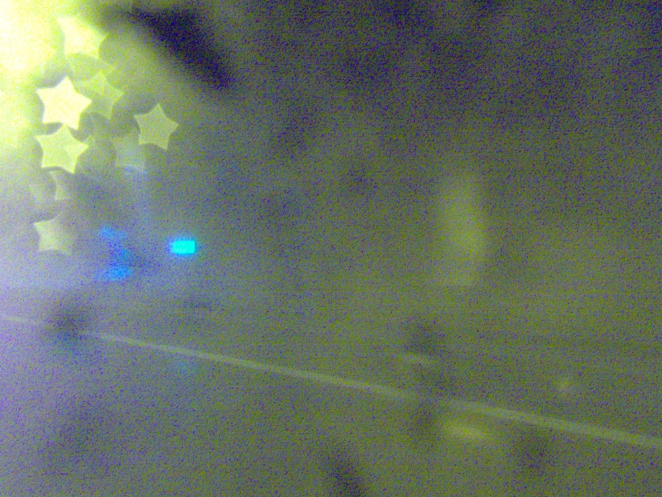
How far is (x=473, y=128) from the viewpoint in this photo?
31.0ft

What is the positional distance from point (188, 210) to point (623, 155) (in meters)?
10.4

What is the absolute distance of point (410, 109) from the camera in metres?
10.1

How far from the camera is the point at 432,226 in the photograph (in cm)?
1014

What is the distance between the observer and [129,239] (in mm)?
17108

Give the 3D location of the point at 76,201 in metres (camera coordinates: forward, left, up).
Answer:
(18.92, 8.47, 1.54)

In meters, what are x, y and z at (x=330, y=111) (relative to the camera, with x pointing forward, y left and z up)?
(11.25, 0.01, 2.63)

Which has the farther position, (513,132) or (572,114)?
(513,132)

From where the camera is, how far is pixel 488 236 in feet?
31.0

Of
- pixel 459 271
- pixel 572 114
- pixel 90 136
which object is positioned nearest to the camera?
pixel 572 114

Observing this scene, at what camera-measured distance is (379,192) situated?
10.9 m

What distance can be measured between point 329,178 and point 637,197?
5687mm

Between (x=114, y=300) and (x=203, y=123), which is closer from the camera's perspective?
(x=203, y=123)

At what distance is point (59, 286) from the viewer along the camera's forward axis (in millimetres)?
17341

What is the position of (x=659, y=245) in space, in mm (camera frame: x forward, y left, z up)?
(7831, -4478, 45)

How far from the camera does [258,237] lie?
13123 mm

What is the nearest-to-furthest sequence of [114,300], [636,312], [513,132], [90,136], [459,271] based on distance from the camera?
[636,312]
[513,132]
[459,271]
[114,300]
[90,136]

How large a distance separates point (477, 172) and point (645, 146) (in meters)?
2.51

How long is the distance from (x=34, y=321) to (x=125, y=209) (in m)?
6.18

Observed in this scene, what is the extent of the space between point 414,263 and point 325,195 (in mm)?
2536

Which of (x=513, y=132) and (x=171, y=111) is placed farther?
(x=171, y=111)

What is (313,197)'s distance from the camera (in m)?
12.0

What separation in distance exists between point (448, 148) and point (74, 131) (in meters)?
12.3
